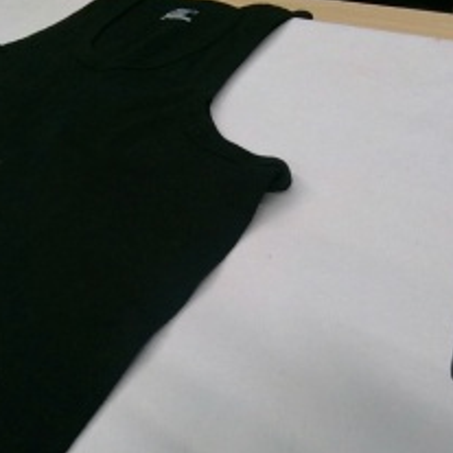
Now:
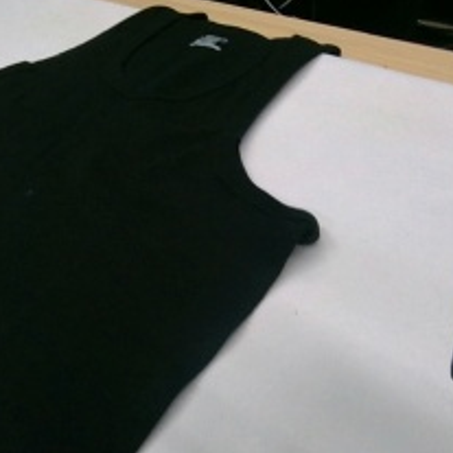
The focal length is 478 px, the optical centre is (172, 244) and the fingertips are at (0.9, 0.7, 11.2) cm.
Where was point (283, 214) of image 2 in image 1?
[253, 163]
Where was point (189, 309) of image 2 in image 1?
[159, 259]
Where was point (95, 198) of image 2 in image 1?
[64, 162]
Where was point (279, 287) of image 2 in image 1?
[251, 233]
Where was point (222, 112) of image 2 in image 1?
[192, 76]
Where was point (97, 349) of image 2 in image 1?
[66, 302]
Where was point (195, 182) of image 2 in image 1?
[165, 141]
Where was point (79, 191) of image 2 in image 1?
[49, 157]
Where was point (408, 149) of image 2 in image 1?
[380, 97]
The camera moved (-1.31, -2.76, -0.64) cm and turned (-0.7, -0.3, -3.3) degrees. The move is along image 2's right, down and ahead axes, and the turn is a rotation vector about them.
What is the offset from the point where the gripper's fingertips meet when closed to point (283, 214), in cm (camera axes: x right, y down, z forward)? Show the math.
In image 1: (253, 163)
Lens distortion: small
With the camera's turn undone = (253, 163) rotated by (0.7, 0.3, 3.3) degrees = (260, 162)
Shift in y = 162 - 214 = -52 px
Pixels from centre = 162 - 244 = -82 px
Depth = (focal length * move down - pixels from centre * move ahead) / shift = (478 * (-2.76) - (-82) * (-0.64)) / (-52) = (-1319.28 - 52.48) / (-52) = -1371.76 / (-52) = 26.4 cm
Right of the camera = (x - centre x) * depth / focal length = (283 - 172) * 26.4 / 478 = 6.1 cm
Down from the camera = (y - centre y) * depth / focal length = (214 - 244) * 26.4 / 478 = -1.7 cm
From the fingertips = (right, down, depth) - fingertips = (6.1, -1.7, 26.4) - (0.9, 0.7, 11.2) = (5.2, -2.4, 15.2) cm
Between the fingers? no
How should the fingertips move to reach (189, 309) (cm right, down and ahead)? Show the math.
In image 1: (159, 259)
Lens distortion: small
With the camera's turn undone = (159, 259) rotated by (0.7, 0.3, 3.3) degrees = (161, 252)
Shift in y = 252 - 309 = -57 px
Pixels from centre = 252 - 244 = 8 px
Depth = (focal length * move down - pixels from centre * move ahead) / shift = (478 * (-2.76) - 8 * (-0.64)) / (-57) = (-1319.28 - (-5.12)) / (-57) = -1314.16 / (-57) = 23.1 cm
Right of the camera = (x - centre x) * depth / focal length = (189 - 172) * 23.1 / 478 = 0.8 cm
Down from the camera = (y - centre y) * depth / focal length = (309 - 244) * 23.1 / 478 = 3.1 cm
From the fingertips = (right, down, depth) - fingertips = (0.8, 3.1, 23.1) - (0.9, 0.7, 11.2) = (-0.1, 2.4, 11.9) cm
Between the fingers? no
